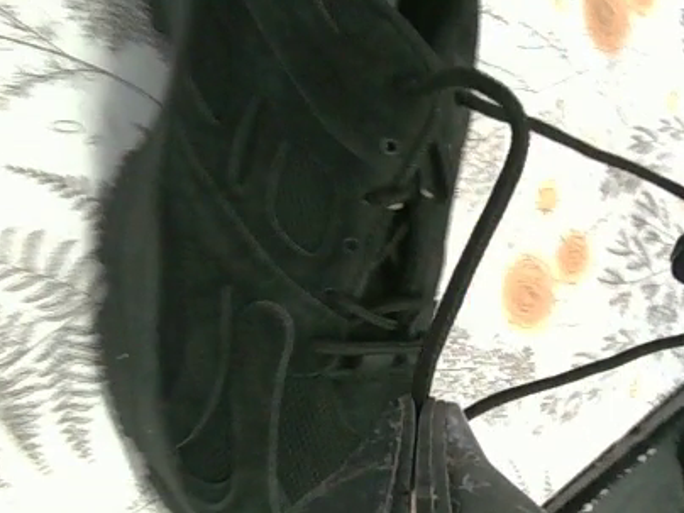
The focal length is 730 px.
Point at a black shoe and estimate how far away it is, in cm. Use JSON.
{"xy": [276, 224], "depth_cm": 20.2}
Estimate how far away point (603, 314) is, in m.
0.42
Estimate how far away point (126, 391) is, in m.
0.23
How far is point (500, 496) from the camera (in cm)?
9.2
